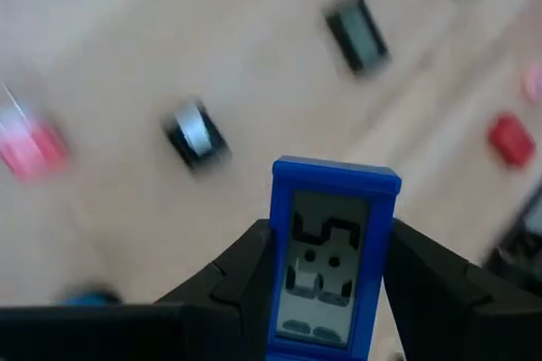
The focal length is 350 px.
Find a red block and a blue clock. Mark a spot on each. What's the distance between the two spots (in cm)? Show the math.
Red block: pixel (511, 139), depth ≈ 37.6 cm
Blue clock: pixel (332, 197), depth ≈ 9.3 cm
Difference in the image plane ≈ 22.8 cm
Depth difference = 37.6 − 9.3 = 28.3 cm
Total distance = √(difference in the image plane² + depth difference²) = √(22.8² + 28.3²) = 36.3 cm
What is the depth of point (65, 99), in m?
0.224
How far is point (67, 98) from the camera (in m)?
0.224
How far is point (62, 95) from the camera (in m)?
0.223
